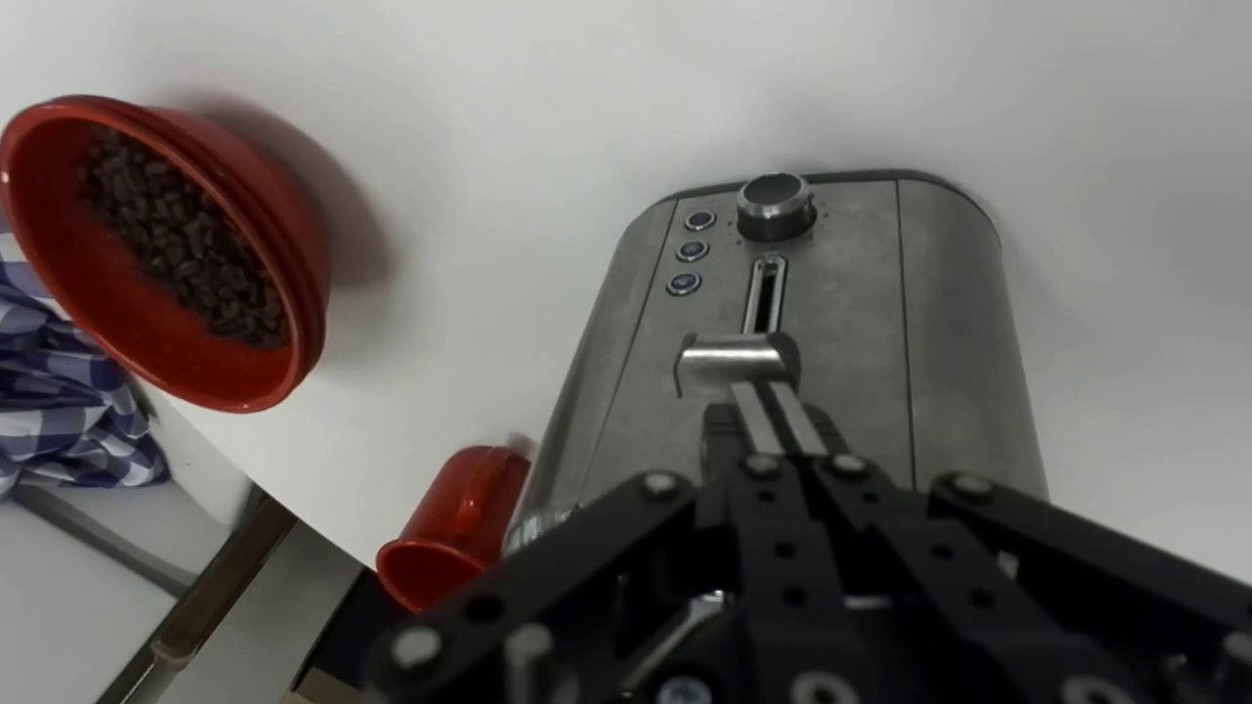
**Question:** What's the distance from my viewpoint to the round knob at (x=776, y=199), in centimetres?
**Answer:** Maybe 24.8 centimetres.

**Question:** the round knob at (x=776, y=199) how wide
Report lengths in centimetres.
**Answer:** About 2.5 centimetres across.

